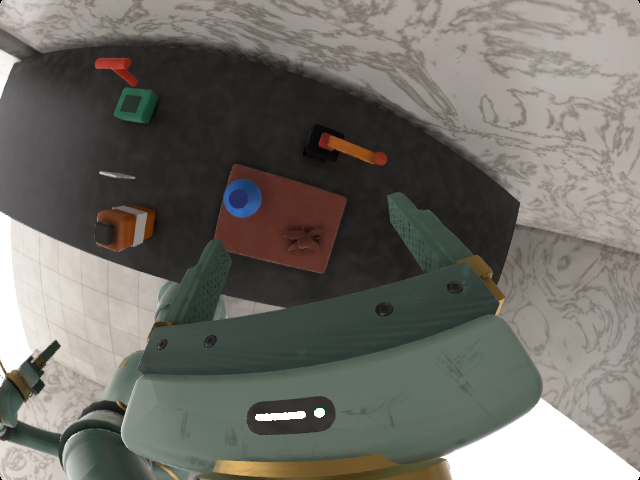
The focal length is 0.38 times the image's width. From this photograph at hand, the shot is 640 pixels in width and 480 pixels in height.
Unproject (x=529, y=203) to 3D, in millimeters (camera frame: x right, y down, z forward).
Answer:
(1239, -216, 1027)

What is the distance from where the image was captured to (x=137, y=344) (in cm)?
144.7

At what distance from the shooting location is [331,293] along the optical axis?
0.76 metres

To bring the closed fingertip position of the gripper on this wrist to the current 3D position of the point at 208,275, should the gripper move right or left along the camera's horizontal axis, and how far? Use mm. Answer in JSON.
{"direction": "left", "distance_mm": 52}

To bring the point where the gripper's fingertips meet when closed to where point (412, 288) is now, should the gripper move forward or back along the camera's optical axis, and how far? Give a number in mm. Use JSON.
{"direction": "back", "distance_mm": 91}

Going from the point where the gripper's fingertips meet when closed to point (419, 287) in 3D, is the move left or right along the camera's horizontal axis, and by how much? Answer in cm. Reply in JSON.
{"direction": "right", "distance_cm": 3.7}

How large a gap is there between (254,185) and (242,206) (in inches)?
3.51

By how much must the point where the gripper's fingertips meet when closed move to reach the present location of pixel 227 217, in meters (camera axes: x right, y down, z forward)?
(-0.240, -0.054, 0.463)

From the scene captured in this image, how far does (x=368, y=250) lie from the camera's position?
759 millimetres

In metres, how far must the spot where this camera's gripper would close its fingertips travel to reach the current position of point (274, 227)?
0.52

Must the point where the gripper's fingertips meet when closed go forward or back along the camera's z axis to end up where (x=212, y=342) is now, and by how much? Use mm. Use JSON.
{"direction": "back", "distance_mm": 92}

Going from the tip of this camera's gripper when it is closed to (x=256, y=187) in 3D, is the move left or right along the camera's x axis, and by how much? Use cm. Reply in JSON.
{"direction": "left", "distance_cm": 11.2}

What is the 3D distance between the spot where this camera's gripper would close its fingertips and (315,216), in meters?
0.53

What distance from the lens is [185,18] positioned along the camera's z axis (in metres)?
0.39

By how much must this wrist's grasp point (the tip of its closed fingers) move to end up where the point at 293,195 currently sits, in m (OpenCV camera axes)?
(-0.063, -0.115, 0.496)

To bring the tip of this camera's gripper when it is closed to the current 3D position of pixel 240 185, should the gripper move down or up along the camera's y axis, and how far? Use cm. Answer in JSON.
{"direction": "up", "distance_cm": 9.2}

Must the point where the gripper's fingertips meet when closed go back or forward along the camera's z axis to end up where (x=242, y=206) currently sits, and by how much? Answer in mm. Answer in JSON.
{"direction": "forward", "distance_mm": 213}

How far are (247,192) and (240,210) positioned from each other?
0.04 metres

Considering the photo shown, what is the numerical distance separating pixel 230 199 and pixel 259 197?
92mm

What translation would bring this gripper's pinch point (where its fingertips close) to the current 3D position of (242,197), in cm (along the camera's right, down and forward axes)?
(-11.3, -6.0, 21.1)
